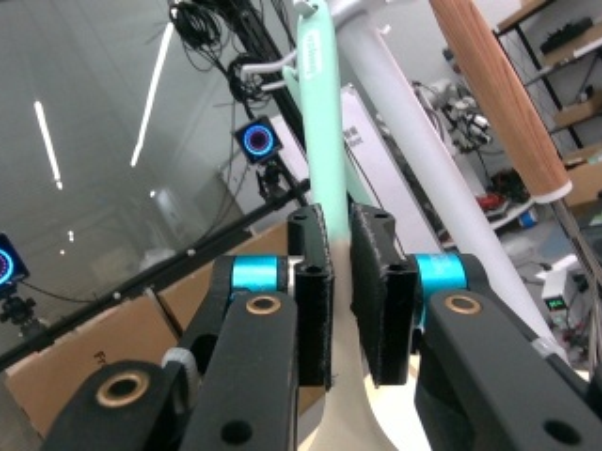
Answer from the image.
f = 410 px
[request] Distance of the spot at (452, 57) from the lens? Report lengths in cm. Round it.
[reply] 318 centimetres
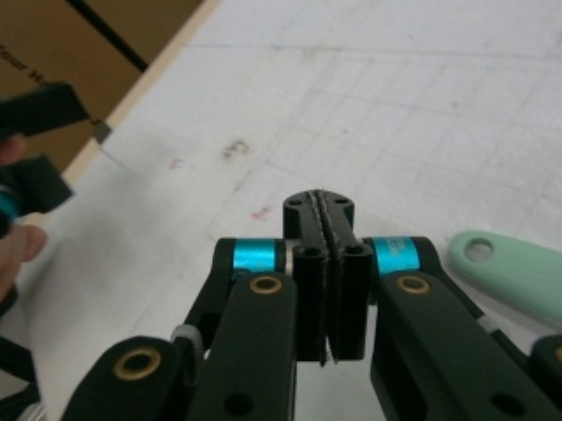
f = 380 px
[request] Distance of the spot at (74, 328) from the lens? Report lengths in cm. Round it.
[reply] 22 centimetres
